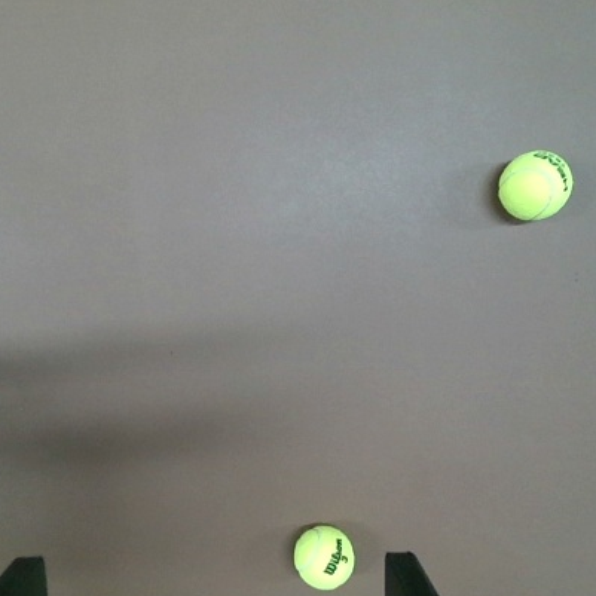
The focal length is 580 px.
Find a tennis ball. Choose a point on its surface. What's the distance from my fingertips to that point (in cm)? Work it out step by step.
Where the fingertips would meet: pixel (217, 562), depth ≈ 16.4 cm
Tennis ball: pixel (537, 183), depth ≈ 55.5 cm
Forward = object depth − fingertip depth = 55.5 − 16.4 = 39.1 cm
Right of the fingertips ≈ 28.5 cm
Down from the fingertips ≈ -22.5 cm
Straight-line distance = √(forward² + right² + down²) = √(39.1² + 28.5² + (-22.5)²) = 53.4 cm
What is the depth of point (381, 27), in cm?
57.7
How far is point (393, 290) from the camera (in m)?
0.629
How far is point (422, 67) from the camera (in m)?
0.583
